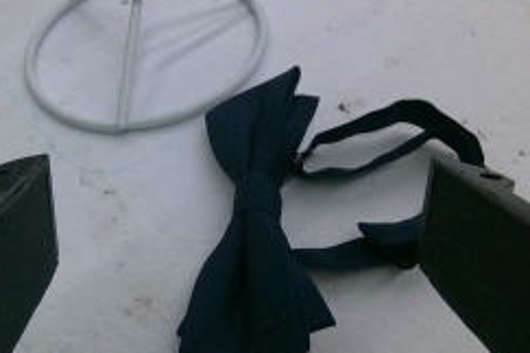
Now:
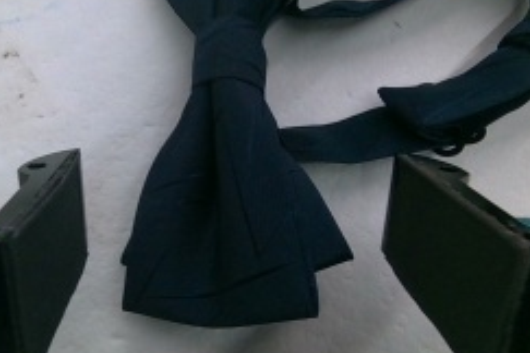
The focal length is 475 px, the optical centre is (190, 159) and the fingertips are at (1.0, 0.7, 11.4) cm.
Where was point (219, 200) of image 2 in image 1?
[248, 285]
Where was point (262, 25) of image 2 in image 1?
[280, 179]
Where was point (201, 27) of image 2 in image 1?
[240, 178]
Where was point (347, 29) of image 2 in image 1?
[339, 186]
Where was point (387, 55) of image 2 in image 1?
[367, 205]
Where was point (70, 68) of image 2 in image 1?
[149, 203]
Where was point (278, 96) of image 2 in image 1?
[291, 228]
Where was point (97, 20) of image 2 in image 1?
[169, 174]
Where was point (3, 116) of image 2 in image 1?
[101, 232]
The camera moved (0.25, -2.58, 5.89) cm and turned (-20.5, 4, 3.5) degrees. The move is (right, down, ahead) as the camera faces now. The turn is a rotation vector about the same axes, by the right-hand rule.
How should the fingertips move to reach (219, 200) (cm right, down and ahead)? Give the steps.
Same point in image 1: (248, 285)
Lens distortion: small
Corrected for the turn = (248, 285) rotated by (20.5, -4, -3.5) degrees = (215, 109)
Disparity in y = 109 − 200 = -91 px
Pixels from centre = 109 − 159 = -50 px
Depth = (focal length × move down − pixels from centre × move ahead) / disparity = (475 × (-2.58) − (-50) × 5.89) / (-91) = (-1225.5 − (-294.5)) / (-91) = -931 / (-91) = 10.2 cm
Right of the camera = (x − centre x) × depth / focal length = (219 − 190) × 10.2 / 475 = 0.6 cm
Down from the camera = (y − centre y) × depth / focal length = (200 − 159) × 10.2 / 475 = 0.9 cm
Offset = (right, down, depth) − fingertips = (0.6, 0.9, 10.2) − (1.0, 0.7, 11.4) = (-0.4, 0.2, -1.2) cm
If I closed now, would that point be between the fingertips? yes
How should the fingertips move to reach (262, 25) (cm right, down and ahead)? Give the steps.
Same point in image 1: (280, 179)
Lens distortion: small
Corrected for the turn = (280, 179) rotated by (20.5, -4, -3.5) degrees = (245, 0)
Disparity in y = 0 − 25 = -25 px
Pixels from centre = 0 − 159 = -159 px
Depth = (focal length × move down − pixels from centre × move ahead) / disparity = (475 × (-2.58) − (-159) × 5.89) / (-25) = (-1225.5 − (-936.51)) / (-25) = -288.99 / (-25) = 11.6 cm
Right of the camera = (x − centre x) × depth / focal length = (262 − 190) × 11.6 / 475 = 1.8 cm
Down from the camera = (y − centre y) × depth / focal length = (25 − 159) × 11.6 / 475 = -3.3 cm
Offset = (right, down, depth) − fingertips = (1.8, -3.3, 11.6) − (1.0, 0.7, 11.4) = (0.8, -4.0, 0.2) cm
If I closed now, would that point be between the fingertips? no
